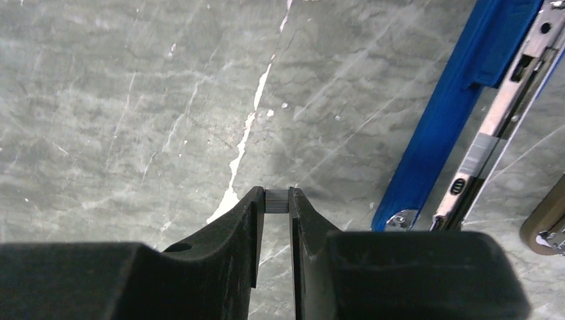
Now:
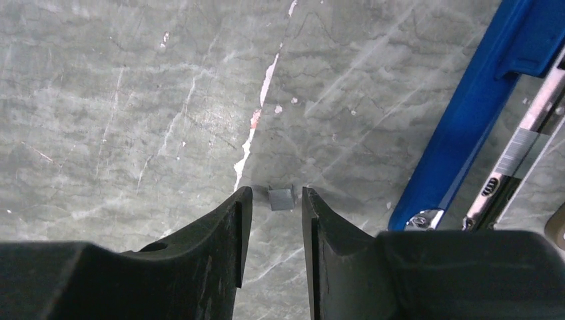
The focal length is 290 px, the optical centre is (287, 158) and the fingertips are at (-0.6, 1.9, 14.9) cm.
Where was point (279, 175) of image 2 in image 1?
[271, 174]
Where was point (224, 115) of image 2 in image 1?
[222, 116]
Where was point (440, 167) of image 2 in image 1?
[416, 169]
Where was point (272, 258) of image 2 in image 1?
[263, 253]
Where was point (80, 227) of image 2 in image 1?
[89, 217]
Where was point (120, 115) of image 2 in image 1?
[130, 114]
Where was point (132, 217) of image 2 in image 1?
[136, 209]
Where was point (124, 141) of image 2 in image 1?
[132, 138]
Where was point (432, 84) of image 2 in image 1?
[408, 93]
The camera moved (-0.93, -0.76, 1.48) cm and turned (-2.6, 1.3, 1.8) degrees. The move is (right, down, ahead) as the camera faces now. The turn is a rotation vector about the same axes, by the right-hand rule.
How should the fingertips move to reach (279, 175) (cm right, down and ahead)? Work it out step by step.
Match in image 1: (271, 174)
Lens distortion: small, but there's too little parallax to triangulate reliably
Estimated depth ≈ 15.5 cm
Right of the camera = (x − centre x) × depth ÷ focal length = (279 − 287) × 15.5 ÷ 290 = -0.4 cm
Down from the camera = (y − centre y) × depth ÷ focal length = (175 − 158) × 15.5 ÷ 290 = 0.9 cm
Offset = (right, down, depth) − fingertips = (-0.4, 0.9, 15.5) − (-0.6, 1.9, 14.9) = (0.2, -1.0, 0.6) cm
Would closing now pinch that exact spot? maybe
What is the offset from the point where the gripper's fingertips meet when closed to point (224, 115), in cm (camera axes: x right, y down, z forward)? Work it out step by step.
Match in image 1: (222, 116)
Lens distortion: small
Corrected for the turn = (222, 116) rotated by (2.6, -1.3, -1.8) degrees = (213, 104)
Disparity in x = 213 − 224 = -11 px
Pixels from centre = 213 − 287 = -74 px
Depth = (focal length × move right − pixels from centre × move ahead) ÷ disparity = (290 × (-0.93) − (-74) × 1.48) ÷ (-11) = (-269.7 − (-109.52)) ÷ (-11) = -160.18 ÷ (-11) = 14.6 cm
Right of the camera = (x − centre x) × depth ÷ focal length = (224 − 287) × 14.6 ÷ 290 = -3.2 cm
Down from the camera = (y − centre y) × depth ÷ focal length = (115 − 158) × 14.6 ÷ 290 = -2.2 cm
Offset = (right, down, depth) − fingertips = (-3.2, -2.2, 14.6) − (-0.6, 1.9, 14.9) = (-2.6, -4.1, -0.3) cm
Would closing now pinch that exact spot? no
